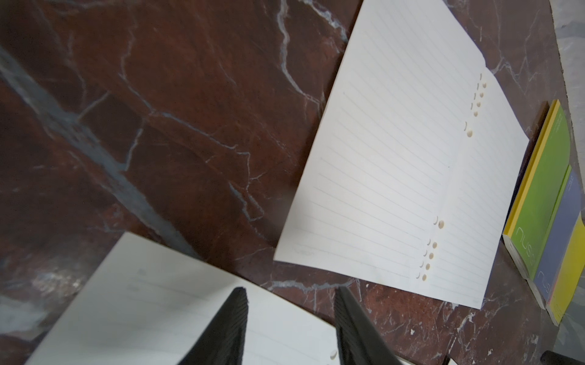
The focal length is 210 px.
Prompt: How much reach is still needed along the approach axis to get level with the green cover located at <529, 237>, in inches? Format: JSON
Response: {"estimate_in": 6}

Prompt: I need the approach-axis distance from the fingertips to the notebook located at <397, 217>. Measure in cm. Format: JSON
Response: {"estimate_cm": 7}

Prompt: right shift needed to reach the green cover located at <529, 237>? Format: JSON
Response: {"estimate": true}

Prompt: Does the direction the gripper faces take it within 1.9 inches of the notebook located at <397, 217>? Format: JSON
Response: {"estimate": false}

